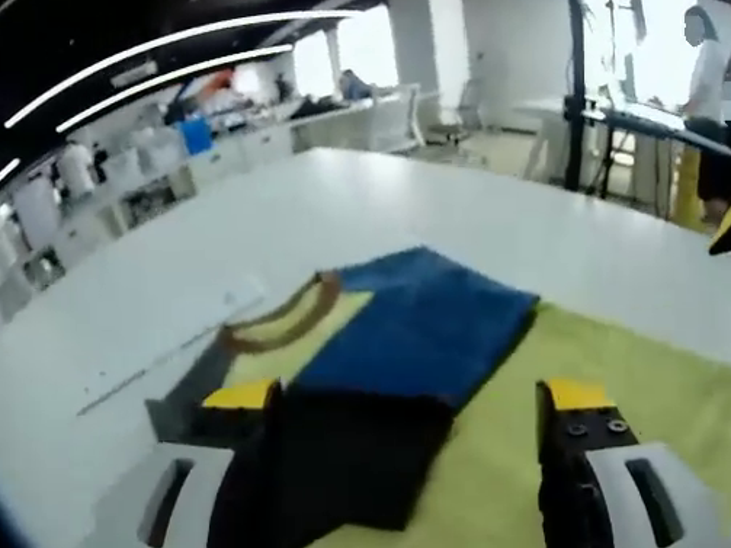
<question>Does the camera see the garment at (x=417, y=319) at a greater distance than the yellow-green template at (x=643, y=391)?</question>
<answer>Yes.</answer>
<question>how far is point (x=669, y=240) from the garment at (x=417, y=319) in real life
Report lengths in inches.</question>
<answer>14.2 inches.</answer>
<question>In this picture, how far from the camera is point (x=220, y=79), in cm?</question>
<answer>467.2 centimetres.</answer>
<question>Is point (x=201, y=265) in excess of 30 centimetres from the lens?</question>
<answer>Yes.</answer>
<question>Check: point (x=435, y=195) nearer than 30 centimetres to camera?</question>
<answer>No.</answer>
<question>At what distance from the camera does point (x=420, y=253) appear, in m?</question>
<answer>0.329 metres.</answer>
